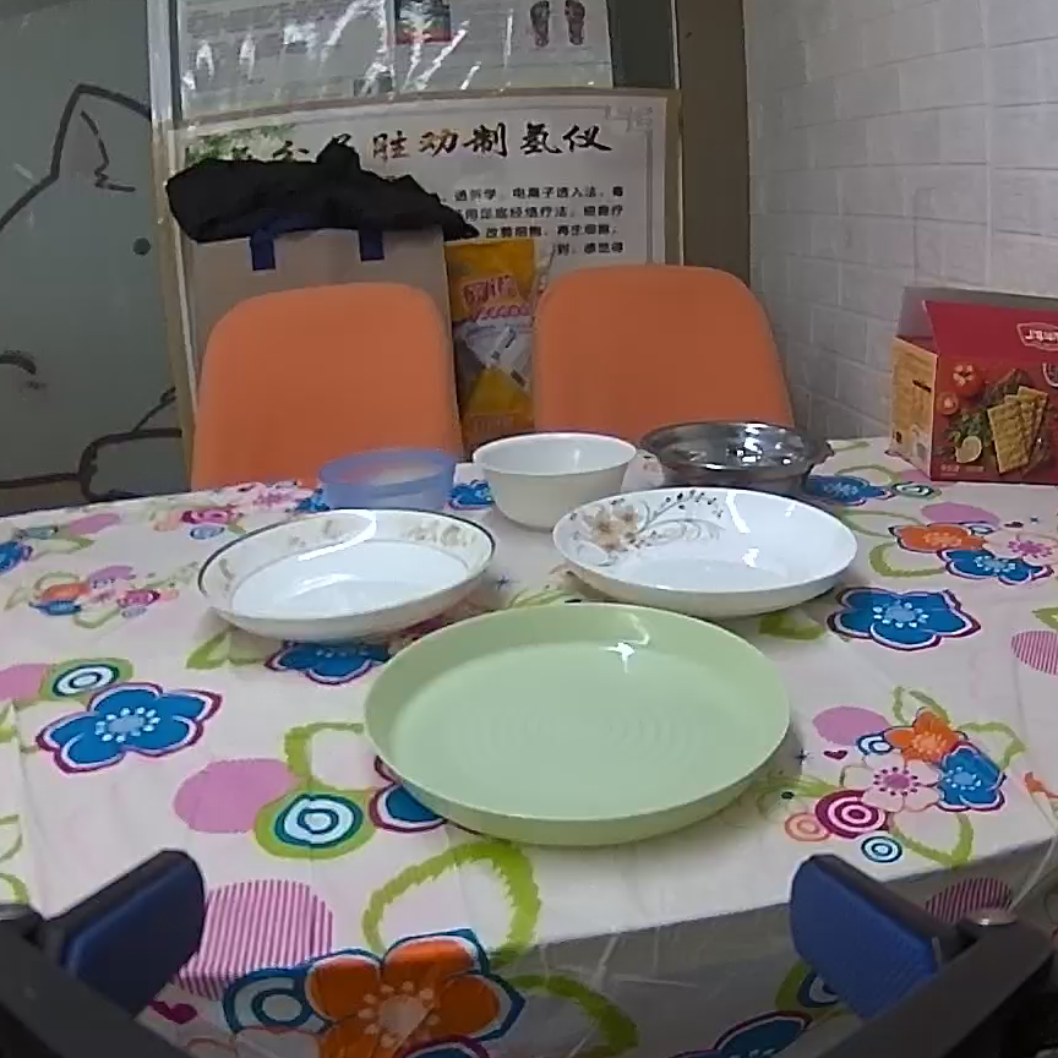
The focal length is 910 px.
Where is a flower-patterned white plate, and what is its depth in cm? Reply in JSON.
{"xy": [709, 551], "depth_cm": 57.6}
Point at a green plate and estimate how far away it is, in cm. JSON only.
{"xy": [581, 720], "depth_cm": 40.2}
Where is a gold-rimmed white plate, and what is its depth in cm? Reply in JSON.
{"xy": [348, 573], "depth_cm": 56.0}
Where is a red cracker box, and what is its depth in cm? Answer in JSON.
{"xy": [1021, 396], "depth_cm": 67.2}
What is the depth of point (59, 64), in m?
1.308
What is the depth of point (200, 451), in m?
1.161
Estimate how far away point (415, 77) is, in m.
1.407
